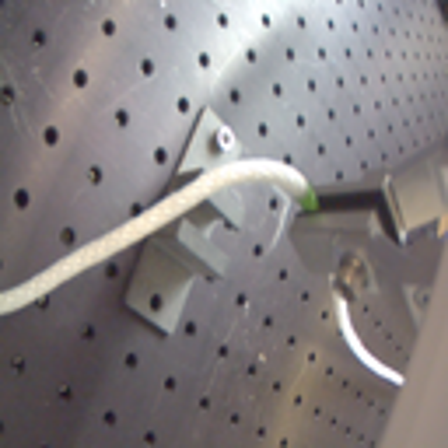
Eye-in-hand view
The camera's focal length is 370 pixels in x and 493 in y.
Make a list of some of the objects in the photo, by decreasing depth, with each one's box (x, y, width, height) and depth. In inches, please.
metal screw: [217, 126, 17, 28], 7.8 in
gray plastic bracket: [126, 108, 119, 224], 6.7 in

